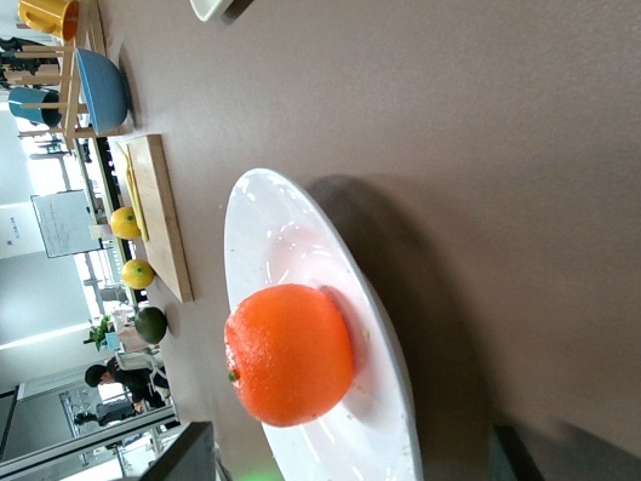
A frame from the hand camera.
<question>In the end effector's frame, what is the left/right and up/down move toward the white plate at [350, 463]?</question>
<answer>left: 0.4 inches, down: 2.8 inches</answer>
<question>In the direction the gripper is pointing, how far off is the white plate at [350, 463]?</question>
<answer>approx. 4.2 inches</answer>
